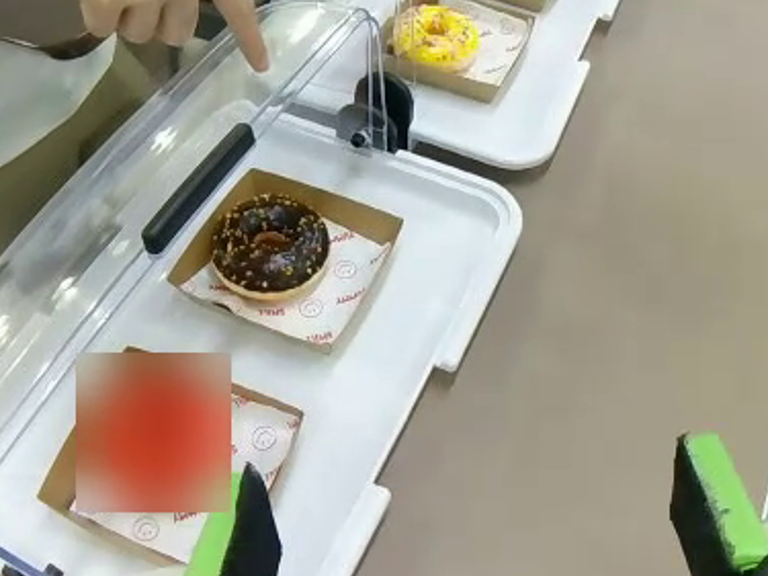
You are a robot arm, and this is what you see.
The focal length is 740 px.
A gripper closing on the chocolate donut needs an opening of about 9.3 cm.
